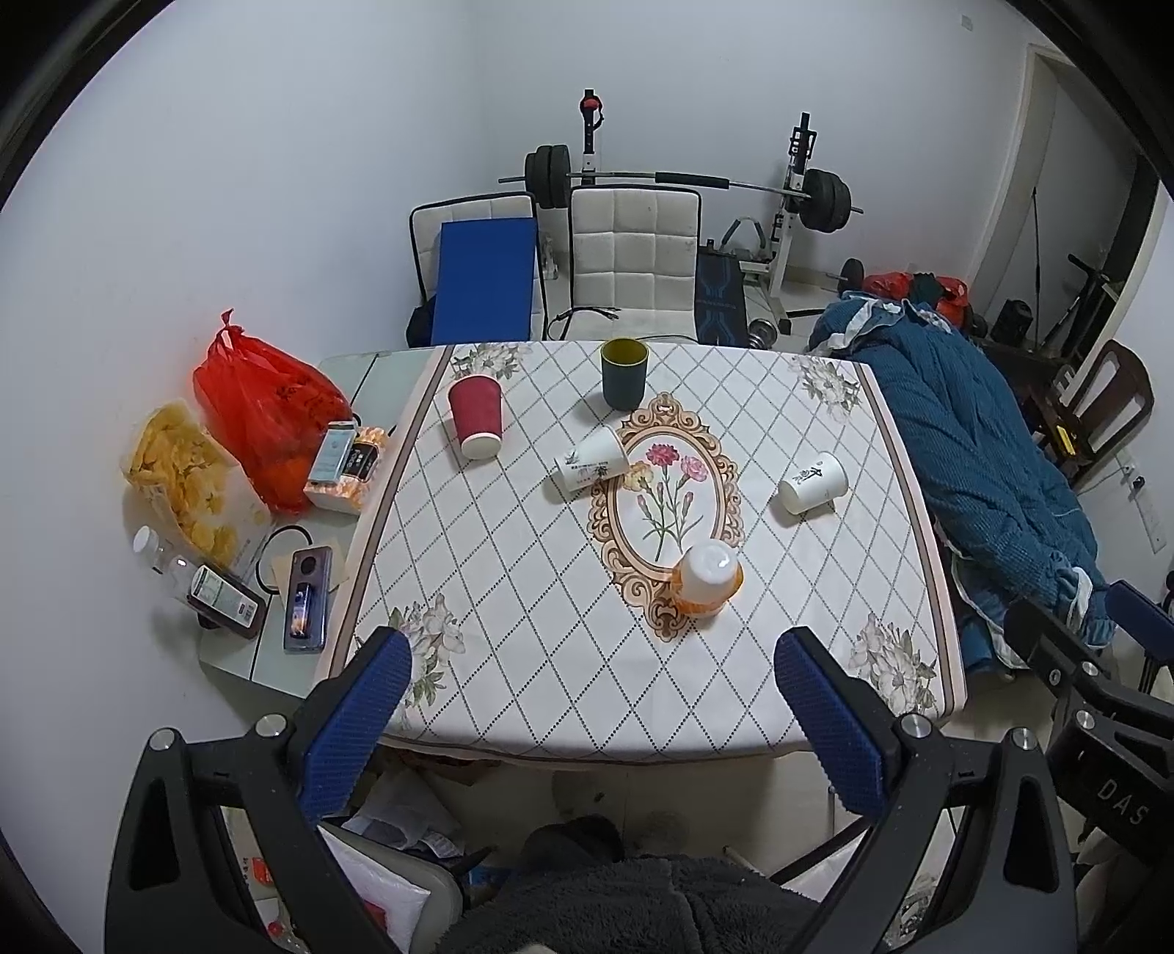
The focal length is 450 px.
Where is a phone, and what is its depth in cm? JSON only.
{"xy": [312, 564], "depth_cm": 57.3}
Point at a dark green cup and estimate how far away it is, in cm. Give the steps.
Pixel: (625, 356)
Endpoints: (625, 338), (625, 412)
Apparent size = 412 − 338 = 74 px
True size ≈ 11.8 cm
Distance from the camera = focal length × true size / apparent size = 450 × 11.8 / 74 = 71.8 cm
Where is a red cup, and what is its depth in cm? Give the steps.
Pixel: (475, 398)
Endpoints: (453, 417), (501, 416)
Apparent size = √((501 − 453)² + (417 − 416)²) = 48 px
True size ≈ 7.3 cm
Distance from the camera = focal length × true size / apparent size = 450 × 7.3 / 48 = 68.4 cm
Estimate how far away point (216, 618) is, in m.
0.440
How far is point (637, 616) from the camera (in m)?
0.537
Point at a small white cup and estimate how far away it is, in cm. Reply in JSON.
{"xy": [821, 478], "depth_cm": 56.9}
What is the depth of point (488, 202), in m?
1.117
